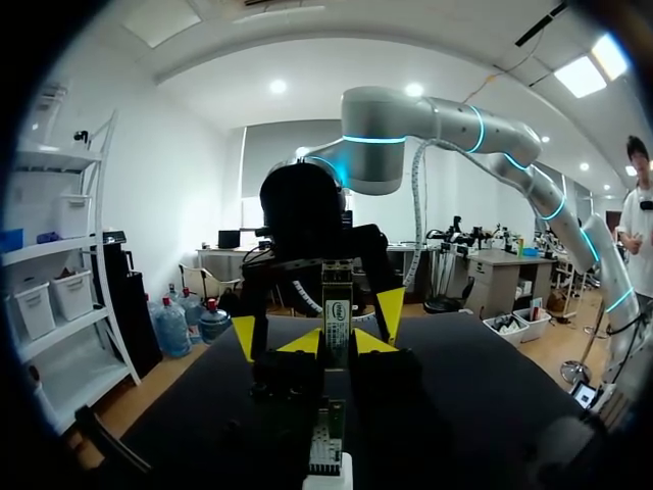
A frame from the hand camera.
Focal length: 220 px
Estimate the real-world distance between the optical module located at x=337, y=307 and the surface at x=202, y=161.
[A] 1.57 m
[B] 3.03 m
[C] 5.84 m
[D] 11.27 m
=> B
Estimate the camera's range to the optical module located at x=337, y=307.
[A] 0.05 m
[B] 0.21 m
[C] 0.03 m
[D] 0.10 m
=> D
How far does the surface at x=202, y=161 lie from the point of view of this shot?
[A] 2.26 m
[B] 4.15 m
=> A
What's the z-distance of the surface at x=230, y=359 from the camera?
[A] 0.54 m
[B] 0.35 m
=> B
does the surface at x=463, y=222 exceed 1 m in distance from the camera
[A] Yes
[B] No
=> A
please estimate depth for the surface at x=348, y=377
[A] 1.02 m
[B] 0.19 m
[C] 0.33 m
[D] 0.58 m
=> C
